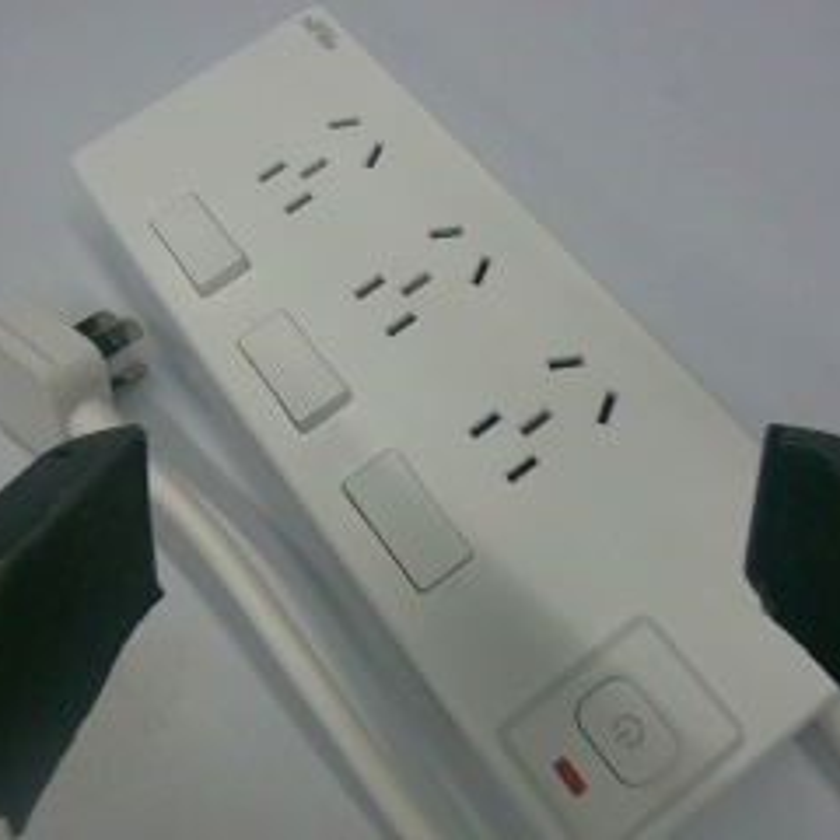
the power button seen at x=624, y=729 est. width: 1.2cm.
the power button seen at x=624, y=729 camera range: 14.1cm.
